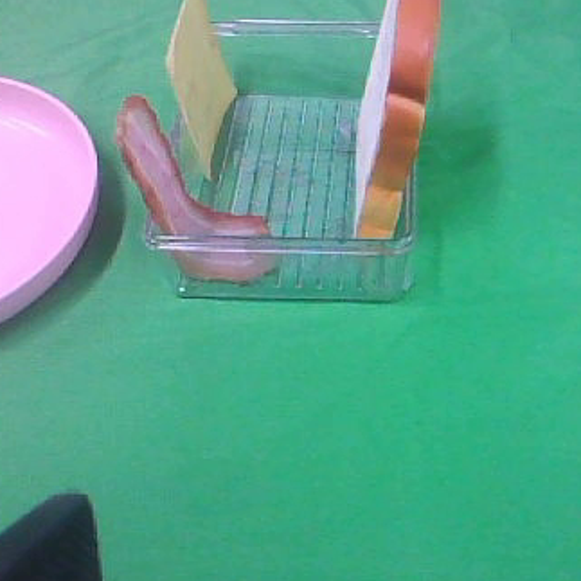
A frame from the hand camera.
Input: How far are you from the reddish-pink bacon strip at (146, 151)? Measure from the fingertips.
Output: 35.0 cm.
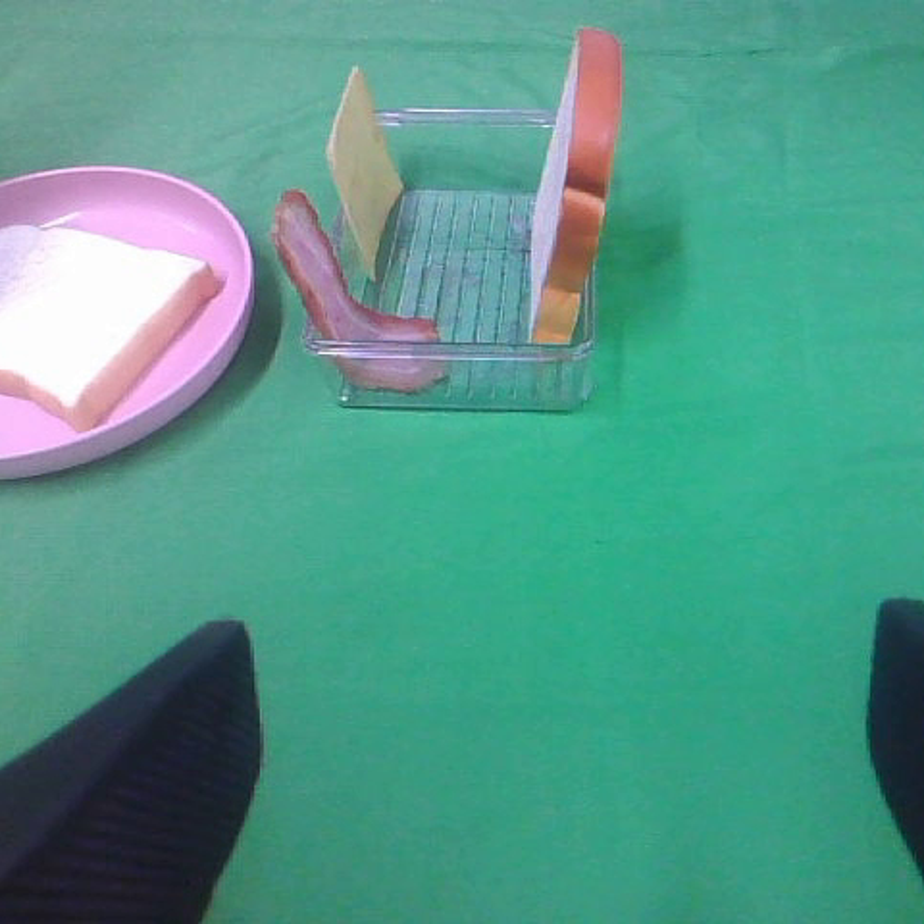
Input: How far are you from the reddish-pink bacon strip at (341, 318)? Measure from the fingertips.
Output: 35.0 cm.
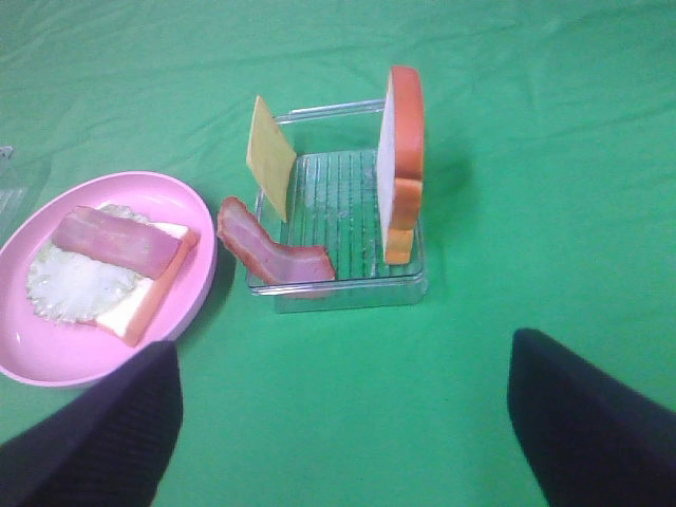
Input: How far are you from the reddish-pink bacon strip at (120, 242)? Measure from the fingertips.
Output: 37.1 cm.
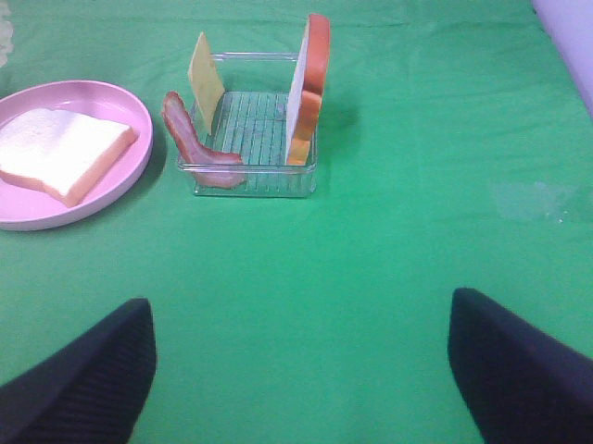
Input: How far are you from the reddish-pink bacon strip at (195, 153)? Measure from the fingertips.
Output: 35.0 cm.
